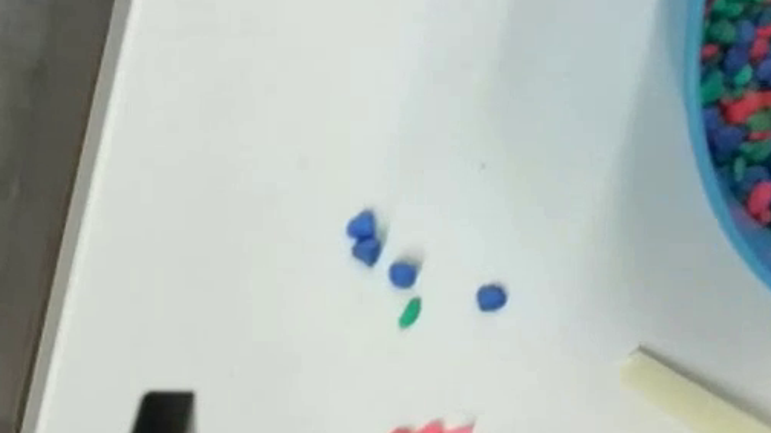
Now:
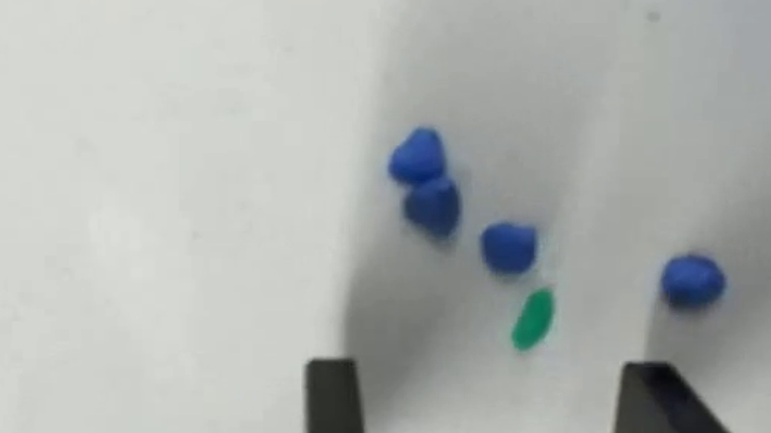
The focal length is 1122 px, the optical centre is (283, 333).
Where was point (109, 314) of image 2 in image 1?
[189, 295]
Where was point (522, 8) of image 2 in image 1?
[421, 156]
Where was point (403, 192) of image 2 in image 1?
[352, 242]
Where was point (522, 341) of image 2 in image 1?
[403, 323]
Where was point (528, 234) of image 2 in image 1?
[413, 268]
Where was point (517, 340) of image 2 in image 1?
[401, 322]
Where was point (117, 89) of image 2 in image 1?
[213, 178]
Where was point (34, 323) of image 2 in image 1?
[147, 297]
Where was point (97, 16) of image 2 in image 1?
[209, 141]
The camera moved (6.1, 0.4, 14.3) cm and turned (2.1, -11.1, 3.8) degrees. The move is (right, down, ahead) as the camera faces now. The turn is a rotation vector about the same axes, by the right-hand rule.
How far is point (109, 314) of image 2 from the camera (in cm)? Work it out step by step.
In image 1: (189, 295)
Lens distortion: small
With the camera's turn undone = (189, 295) rotated by (-2.1, 11.1, -3.8) degrees = (406, 335)
Parallax in x = 406 - 109 = 297 px
Pixels from centre = 406 - 283 = 123 px
Depth = (focal length * move right - pixels from centre * move ahead) / parallax = (1122 * 6.1 - 123 * 14.3) / 297 = (6844.2 - 1758.9) / 297 = 5085.3 / 297 = 17.1 cm
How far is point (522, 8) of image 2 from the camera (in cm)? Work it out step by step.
In image 1: (421, 156)
Lens distortion: small
With the camera's turn undone = (421, 156) rotated by (-2.1, 11.1, -3.8) degrees = (637, 175)
Parallax in y = 175 - 8 = 167 px
Pixels from centre = 175 - 333 = -158 px
Depth = (focal length * move down - pixels from centre * move ahead) / parallax = (1122 * 0.4 - (-158) * 14.3) / 167 = (448.8 - (-2259.4)) / 167 = 2708.2 / 167 = 16.2 cm
